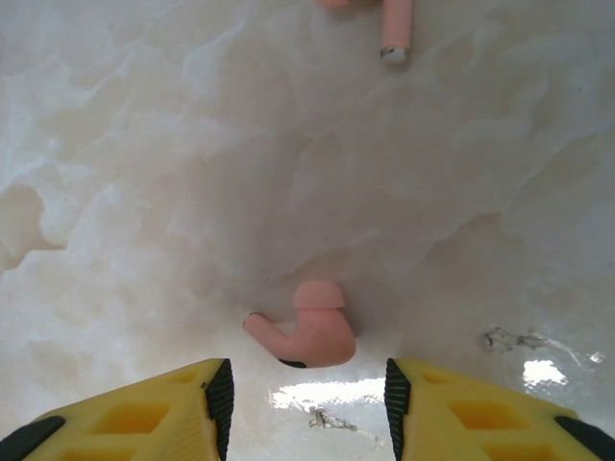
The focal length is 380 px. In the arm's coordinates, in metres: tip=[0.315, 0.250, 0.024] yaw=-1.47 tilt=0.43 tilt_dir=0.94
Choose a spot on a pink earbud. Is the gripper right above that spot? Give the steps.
Pink earbud: pixel (321, 341)
Going straight down, the gripper lands at: (316, 367)
Gap right in the picture ≈ 0.001 m
Gap up in the picture ≈ 0.008 m
Picture right, in the arm's axes = (cos(yaw), sin(yaw)) = (cos(-1.47), sin(-1.47)) = (0.101, -0.995)
Picture up, in the arm's axes = (-sin(yaw), cos(yaw)) = (0.995, 0.101)
Move = gap right × picture right + gap up × picture up = 0.001 × (0.101, -0.995) + 0.008 × (0.995, 0.101) = (0.008, 0.000) m
Goal = tip + move = (0.315, 0.250) + (0.008, 0.000) = (0.323, 0.250) m
Length of the move = √(0.008² + 0.000²) = 0.008 m
Lined up (within 0.02 m)? 0.008 < 0.02, so yes
